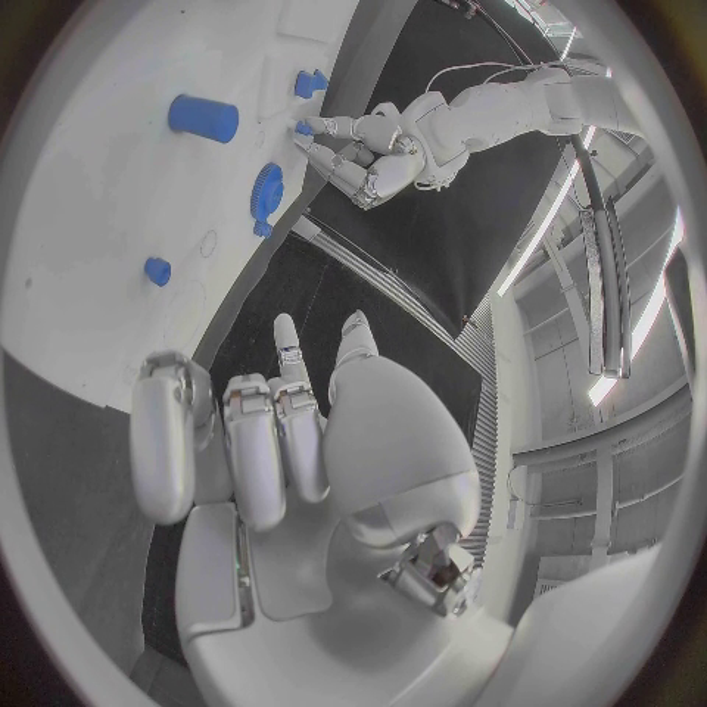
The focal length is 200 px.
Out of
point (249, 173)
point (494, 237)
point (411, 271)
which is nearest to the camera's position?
point (249, 173)

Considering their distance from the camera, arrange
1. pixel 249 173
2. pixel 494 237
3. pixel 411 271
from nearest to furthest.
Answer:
pixel 249 173
pixel 494 237
pixel 411 271

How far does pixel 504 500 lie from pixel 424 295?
147.0cm

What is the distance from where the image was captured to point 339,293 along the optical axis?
927 mm

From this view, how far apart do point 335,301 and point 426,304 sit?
0.587 m

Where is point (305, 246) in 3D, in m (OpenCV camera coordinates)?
(-0.205, -0.415, 0.910)

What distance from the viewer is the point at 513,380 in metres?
1.557

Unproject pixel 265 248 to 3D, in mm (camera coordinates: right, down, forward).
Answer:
(-146, -150, 320)

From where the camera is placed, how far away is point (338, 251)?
1019mm

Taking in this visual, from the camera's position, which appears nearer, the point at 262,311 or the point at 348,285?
the point at 262,311

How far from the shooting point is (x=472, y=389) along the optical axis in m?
1.149

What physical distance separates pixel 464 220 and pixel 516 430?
5.302 feet

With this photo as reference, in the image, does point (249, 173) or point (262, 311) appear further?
point (262, 311)

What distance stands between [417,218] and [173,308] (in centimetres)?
96.7

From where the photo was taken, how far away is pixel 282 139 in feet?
0.594

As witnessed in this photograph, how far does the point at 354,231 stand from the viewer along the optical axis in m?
0.957

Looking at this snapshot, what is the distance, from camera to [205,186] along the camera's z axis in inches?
4.39

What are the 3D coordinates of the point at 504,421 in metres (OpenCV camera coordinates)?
(1.343, 0.478, 1.342)

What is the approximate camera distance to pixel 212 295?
0.672 ft

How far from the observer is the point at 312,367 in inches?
31.83

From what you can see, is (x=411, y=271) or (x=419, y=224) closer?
(x=419, y=224)

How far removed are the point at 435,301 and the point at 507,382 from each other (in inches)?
45.48

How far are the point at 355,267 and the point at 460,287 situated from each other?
0.608m
